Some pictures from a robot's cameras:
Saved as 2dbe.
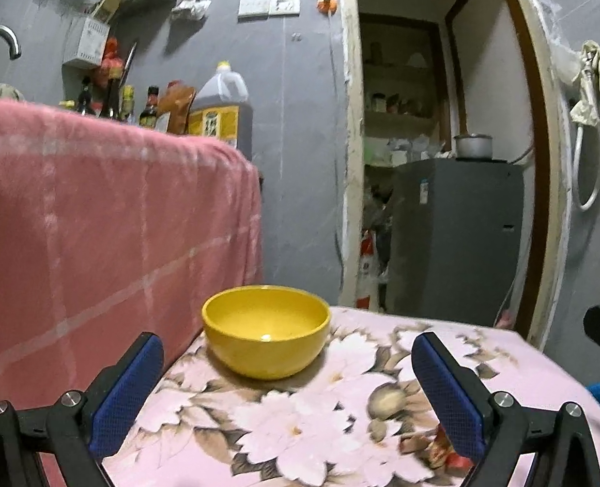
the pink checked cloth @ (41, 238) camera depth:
111 mm
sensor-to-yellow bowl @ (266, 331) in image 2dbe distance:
360 mm
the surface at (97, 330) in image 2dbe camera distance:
164 mm
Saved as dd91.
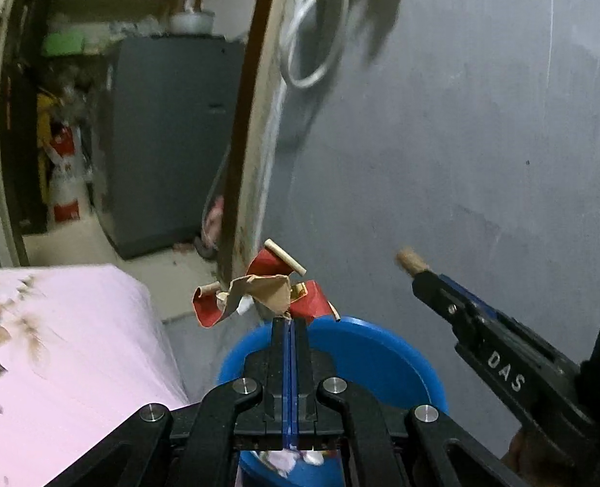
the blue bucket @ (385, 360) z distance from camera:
387 mm
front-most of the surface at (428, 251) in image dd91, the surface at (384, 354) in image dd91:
the surface at (384, 354) in image dd91
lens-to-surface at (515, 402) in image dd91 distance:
73 mm
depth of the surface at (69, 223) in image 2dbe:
133 mm
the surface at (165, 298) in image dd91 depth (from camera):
936 mm
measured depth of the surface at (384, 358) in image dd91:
388 mm
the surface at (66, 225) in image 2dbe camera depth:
131 mm
